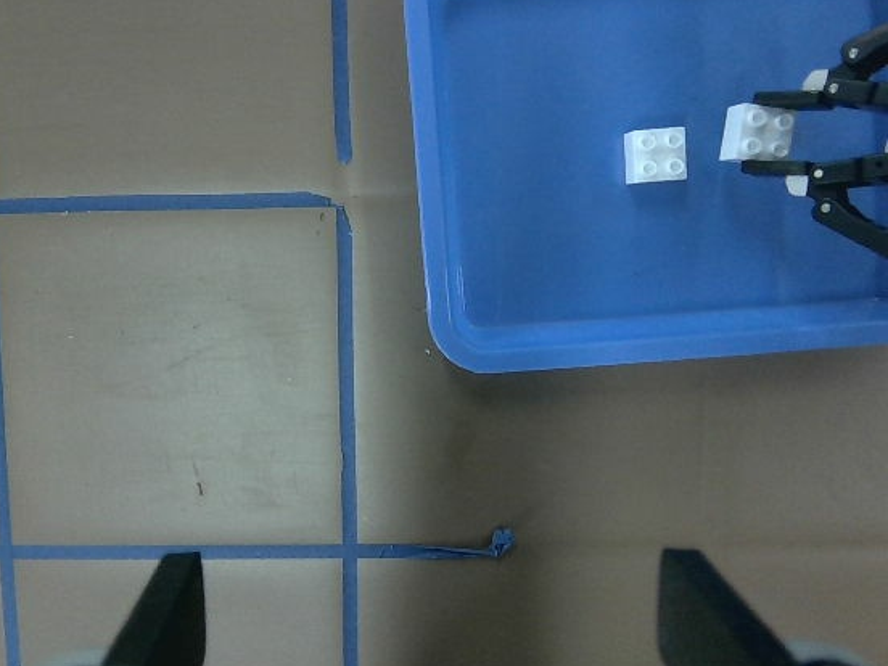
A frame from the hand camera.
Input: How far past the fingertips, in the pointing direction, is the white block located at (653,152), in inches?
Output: 12.1
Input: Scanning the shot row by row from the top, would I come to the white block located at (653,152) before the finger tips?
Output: yes
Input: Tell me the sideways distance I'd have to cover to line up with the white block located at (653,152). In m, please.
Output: right 0.157
